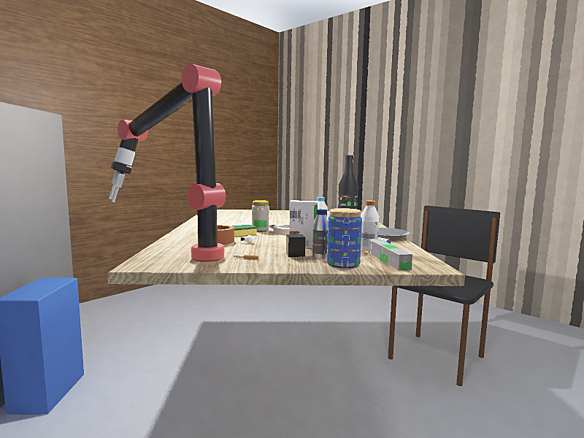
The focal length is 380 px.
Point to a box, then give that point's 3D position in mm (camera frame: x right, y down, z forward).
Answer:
(303, 219), at (35, 1, 1184)

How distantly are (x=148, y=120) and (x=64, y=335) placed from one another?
3.875 feet

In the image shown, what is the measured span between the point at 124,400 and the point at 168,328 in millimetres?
754

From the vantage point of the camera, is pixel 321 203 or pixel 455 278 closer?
pixel 455 278

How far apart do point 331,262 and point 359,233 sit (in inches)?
4.14

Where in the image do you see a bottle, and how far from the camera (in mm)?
(369, 225), 1167 mm

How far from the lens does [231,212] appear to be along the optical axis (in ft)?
6.616

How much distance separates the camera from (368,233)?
3.843ft

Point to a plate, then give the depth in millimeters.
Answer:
(391, 233), 1443 millimeters

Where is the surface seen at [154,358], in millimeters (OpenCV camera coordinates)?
(-773, 781, 2123)

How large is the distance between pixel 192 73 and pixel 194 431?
4.546 feet

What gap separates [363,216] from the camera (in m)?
1.175

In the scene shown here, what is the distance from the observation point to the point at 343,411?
1.697 metres

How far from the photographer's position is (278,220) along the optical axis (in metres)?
1.770

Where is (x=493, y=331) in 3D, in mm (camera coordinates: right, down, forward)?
(1352, 756, 2533)

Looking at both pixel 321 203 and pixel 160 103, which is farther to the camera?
pixel 321 203

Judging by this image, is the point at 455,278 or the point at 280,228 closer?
the point at 455,278

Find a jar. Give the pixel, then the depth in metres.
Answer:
(344, 238), 0.966 metres

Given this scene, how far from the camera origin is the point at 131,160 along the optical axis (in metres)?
1.352

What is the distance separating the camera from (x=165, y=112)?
3.750 ft

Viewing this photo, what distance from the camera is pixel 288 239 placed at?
1.082 m
